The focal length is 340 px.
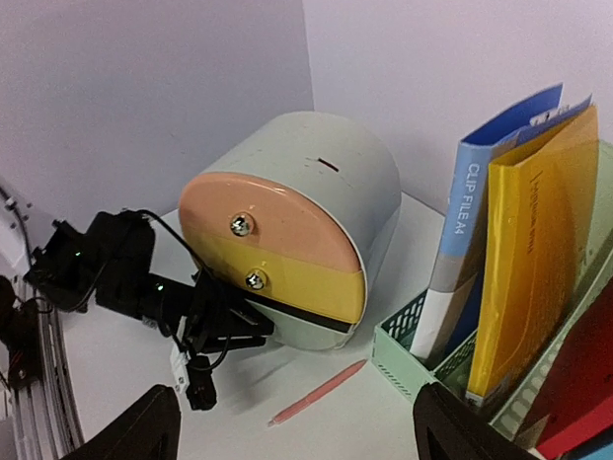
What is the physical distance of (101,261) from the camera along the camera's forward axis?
0.908 feet

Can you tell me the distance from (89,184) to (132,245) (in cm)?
40.5

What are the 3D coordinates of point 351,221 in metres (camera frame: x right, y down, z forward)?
(0.040, -0.007, 0.299)

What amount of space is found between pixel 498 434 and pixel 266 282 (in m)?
0.315

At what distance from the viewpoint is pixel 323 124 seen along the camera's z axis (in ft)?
1.196

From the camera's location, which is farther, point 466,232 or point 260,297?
point 260,297

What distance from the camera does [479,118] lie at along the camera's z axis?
18.85 inches

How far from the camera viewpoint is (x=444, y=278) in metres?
0.237

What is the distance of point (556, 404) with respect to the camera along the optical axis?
9.22 inches

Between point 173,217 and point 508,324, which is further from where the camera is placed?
point 173,217

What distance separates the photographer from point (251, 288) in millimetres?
378

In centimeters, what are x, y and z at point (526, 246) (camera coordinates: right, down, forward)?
(14.7, 1.1, 19.4)

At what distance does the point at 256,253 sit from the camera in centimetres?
34.4

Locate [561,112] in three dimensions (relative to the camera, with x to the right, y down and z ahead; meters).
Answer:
(0.205, -0.095, 0.209)

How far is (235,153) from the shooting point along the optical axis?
1.095ft

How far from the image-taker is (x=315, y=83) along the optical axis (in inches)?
30.85

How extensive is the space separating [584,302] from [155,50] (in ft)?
2.657

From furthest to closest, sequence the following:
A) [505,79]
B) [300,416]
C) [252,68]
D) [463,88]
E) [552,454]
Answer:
[252,68] > [463,88] > [505,79] > [300,416] > [552,454]

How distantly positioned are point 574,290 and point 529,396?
0.156m

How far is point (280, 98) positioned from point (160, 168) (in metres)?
0.325

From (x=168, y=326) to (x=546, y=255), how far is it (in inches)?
14.06

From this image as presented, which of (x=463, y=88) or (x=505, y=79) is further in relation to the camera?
(x=463, y=88)

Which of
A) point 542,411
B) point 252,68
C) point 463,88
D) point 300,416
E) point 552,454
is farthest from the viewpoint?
point 252,68
